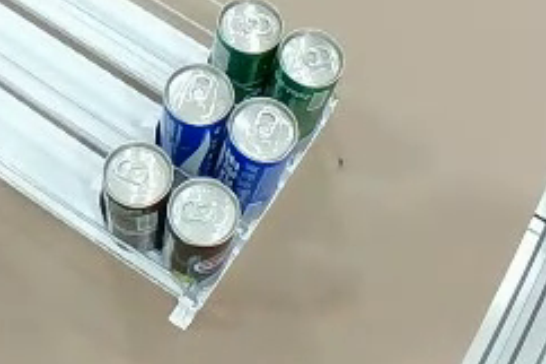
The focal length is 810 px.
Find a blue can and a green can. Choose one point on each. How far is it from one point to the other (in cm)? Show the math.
Blue can: at (197, 91), depth ≈ 59.2 cm
Green can: at (312, 59), depth ≈ 60.8 cm
Gap across the image ≈ 9.1 cm
Depth gap = 60.8 - 59.2 = 1.6 cm
Straight-line distance = sqrt(gap across the image^2 + depth gap^2) = sqrt(9.1^2 + 1.6^2) = 9.2 cm
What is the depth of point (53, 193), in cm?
69.4
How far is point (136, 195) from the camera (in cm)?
57.4
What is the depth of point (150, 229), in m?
0.615
